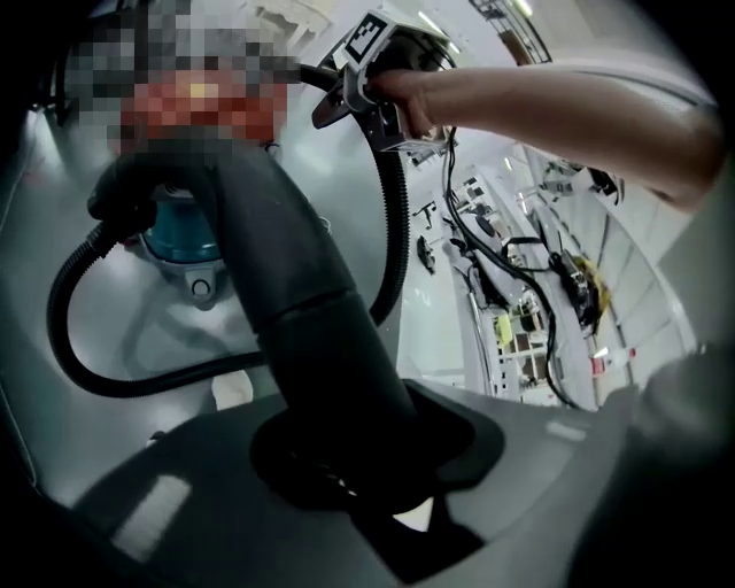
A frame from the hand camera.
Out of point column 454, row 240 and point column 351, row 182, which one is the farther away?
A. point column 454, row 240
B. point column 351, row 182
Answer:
B. point column 351, row 182
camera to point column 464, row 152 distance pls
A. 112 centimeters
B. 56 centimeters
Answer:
A. 112 centimeters
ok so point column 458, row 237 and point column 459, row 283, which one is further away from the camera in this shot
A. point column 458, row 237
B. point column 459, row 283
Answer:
A. point column 458, row 237
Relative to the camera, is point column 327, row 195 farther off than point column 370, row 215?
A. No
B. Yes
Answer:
A. No
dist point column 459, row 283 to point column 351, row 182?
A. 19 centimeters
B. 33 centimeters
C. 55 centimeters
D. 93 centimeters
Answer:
D. 93 centimeters
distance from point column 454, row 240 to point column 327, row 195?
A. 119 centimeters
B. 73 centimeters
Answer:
B. 73 centimeters
